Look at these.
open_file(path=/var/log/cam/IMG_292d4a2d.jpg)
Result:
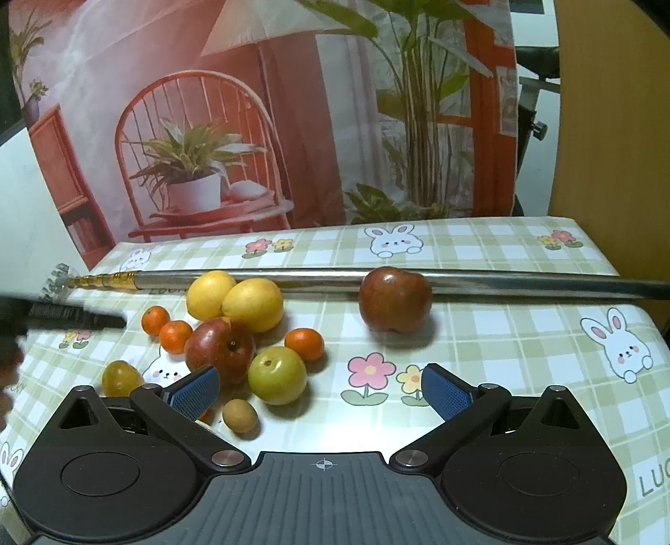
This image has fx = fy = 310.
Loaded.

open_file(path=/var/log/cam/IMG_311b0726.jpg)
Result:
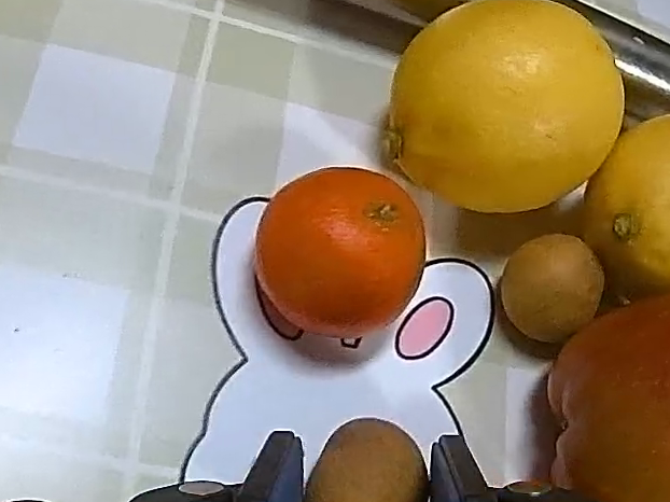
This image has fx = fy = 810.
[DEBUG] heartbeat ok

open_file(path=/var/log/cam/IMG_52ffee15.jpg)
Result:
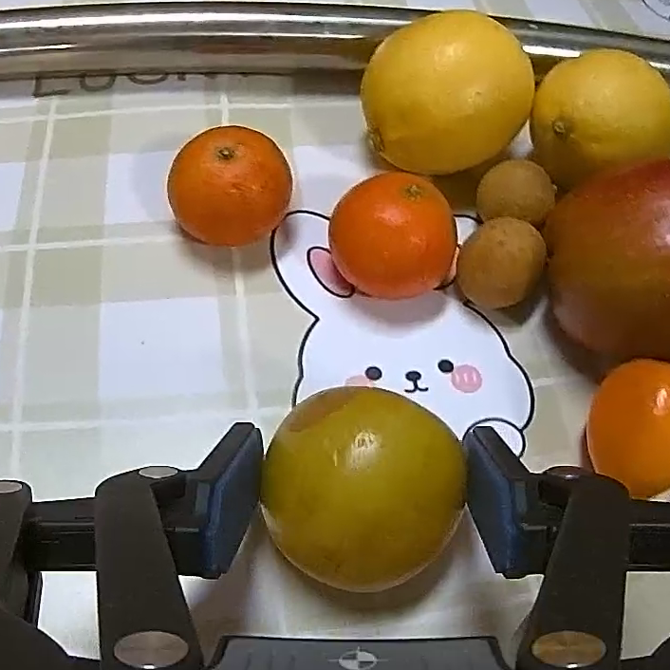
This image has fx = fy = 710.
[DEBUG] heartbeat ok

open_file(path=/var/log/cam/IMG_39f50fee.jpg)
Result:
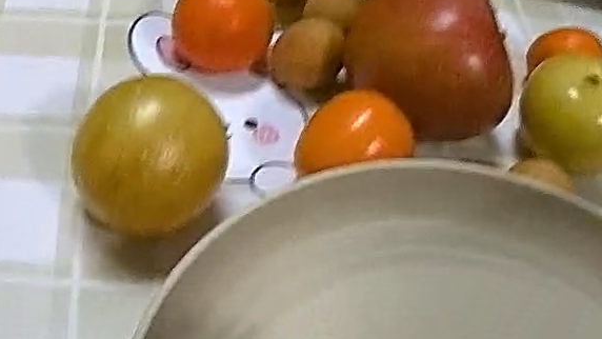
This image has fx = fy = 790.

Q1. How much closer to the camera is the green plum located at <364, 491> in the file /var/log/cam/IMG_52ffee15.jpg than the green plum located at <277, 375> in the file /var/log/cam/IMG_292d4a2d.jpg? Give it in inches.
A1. 3.8

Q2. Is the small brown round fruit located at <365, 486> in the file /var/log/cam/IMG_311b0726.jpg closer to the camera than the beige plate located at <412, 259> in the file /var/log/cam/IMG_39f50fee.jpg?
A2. yep

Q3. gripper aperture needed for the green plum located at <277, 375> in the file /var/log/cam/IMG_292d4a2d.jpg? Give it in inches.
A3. 1.9

